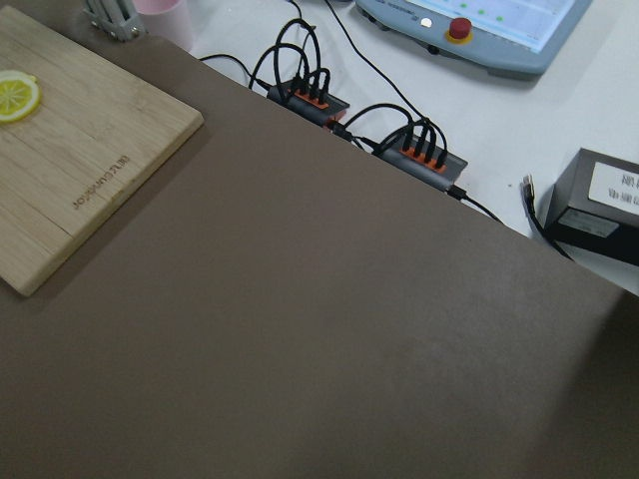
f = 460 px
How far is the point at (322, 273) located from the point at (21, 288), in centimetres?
Around 26.1 cm.
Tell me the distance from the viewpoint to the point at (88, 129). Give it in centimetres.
Looks like 47.2 cm.
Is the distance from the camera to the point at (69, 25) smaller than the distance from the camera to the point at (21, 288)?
nope
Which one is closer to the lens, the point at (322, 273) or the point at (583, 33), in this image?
The point at (322, 273), I think.
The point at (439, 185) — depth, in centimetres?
52.1 cm.
